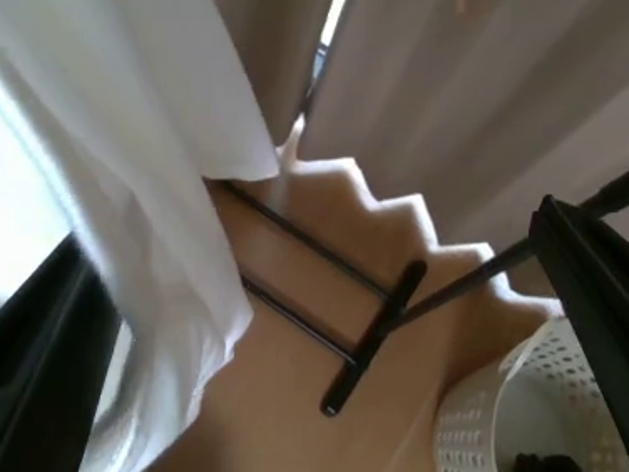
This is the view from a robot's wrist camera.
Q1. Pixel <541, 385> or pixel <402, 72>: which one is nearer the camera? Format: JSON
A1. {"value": "pixel <402, 72>"}

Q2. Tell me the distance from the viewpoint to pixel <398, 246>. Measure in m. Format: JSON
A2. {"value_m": 1.31}

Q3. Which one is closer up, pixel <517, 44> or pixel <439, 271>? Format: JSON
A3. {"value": "pixel <517, 44>"}

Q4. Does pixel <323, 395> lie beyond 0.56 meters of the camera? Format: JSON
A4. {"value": true}

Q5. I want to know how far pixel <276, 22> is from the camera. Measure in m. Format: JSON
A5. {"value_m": 1.01}

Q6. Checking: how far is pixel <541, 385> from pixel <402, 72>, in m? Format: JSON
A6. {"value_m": 0.75}

